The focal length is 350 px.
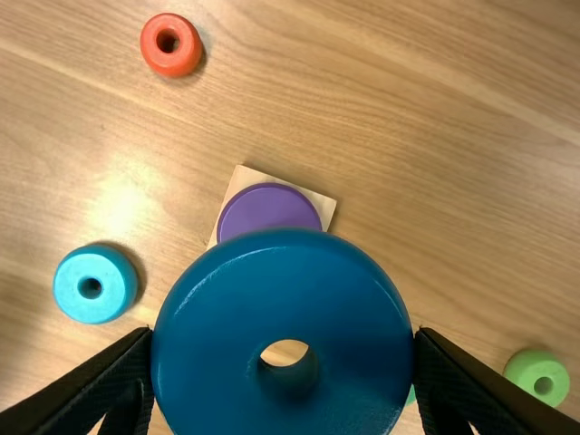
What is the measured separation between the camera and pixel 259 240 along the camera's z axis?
0.081m

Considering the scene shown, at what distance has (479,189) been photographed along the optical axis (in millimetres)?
300

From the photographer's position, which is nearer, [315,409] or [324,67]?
[315,409]

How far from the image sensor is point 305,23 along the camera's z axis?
274 millimetres

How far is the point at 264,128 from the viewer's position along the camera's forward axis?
283 mm

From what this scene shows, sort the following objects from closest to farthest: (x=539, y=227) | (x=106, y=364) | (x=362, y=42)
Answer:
(x=106, y=364) < (x=362, y=42) < (x=539, y=227)

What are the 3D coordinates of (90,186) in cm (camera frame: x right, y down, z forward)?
(-15.6, -2.6, 28.0)

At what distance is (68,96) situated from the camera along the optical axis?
27.1 centimetres

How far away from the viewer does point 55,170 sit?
27.7cm

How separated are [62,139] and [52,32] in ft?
0.262

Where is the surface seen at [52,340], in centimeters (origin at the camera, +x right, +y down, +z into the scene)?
(-19.6, 10.3, 29.4)

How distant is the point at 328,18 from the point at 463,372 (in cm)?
28.1

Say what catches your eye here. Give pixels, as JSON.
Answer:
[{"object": "purple ring", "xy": [270, 208]}, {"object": "dark blue ring", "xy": [217, 308]}]

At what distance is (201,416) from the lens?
0.082m

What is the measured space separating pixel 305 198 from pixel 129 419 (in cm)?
20.4

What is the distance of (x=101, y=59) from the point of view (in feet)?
0.881

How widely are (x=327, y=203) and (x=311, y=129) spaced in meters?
0.063

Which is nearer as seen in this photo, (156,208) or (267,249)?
(267,249)
